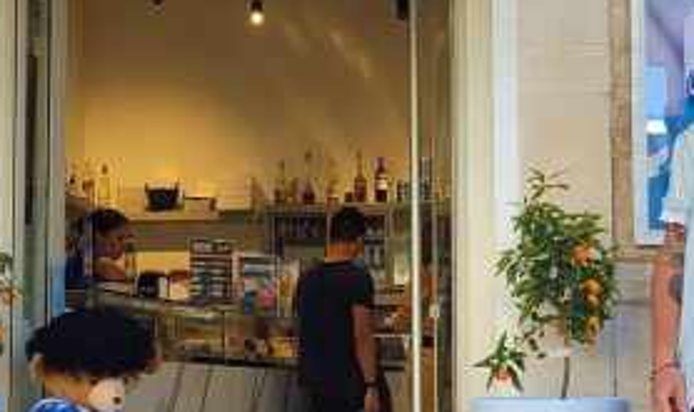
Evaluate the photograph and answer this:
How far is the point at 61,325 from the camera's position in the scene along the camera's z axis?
384 cm

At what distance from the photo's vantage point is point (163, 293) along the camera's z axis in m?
6.67

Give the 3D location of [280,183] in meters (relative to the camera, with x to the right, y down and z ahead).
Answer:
(-0.45, -0.15, 9.44)

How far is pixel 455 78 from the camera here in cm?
402

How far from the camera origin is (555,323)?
3.37m

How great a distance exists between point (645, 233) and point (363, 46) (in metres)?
6.41

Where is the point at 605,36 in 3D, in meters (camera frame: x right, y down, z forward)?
(0.70, -0.46, 3.70)

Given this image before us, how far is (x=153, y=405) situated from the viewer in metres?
5.06

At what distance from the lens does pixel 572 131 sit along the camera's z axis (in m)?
3.67

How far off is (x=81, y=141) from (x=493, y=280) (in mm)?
6289

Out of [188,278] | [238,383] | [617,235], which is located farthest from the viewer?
[188,278]

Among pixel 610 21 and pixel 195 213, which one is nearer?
pixel 610 21

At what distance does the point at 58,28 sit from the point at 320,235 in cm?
463

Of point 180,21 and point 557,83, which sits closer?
point 557,83

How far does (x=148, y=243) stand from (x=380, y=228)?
1642 mm

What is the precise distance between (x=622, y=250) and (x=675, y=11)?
670 mm

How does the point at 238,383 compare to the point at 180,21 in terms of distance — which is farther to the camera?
the point at 180,21

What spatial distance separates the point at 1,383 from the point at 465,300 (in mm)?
1352

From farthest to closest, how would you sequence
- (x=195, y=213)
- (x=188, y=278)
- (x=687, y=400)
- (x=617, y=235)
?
(x=195, y=213) → (x=188, y=278) → (x=617, y=235) → (x=687, y=400)

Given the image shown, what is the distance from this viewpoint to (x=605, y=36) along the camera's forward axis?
3700mm

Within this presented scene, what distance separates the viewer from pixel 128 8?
9771 millimetres

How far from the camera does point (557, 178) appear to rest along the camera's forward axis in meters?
3.65

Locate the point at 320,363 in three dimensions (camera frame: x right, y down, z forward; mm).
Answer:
(-116, 696, 5996)
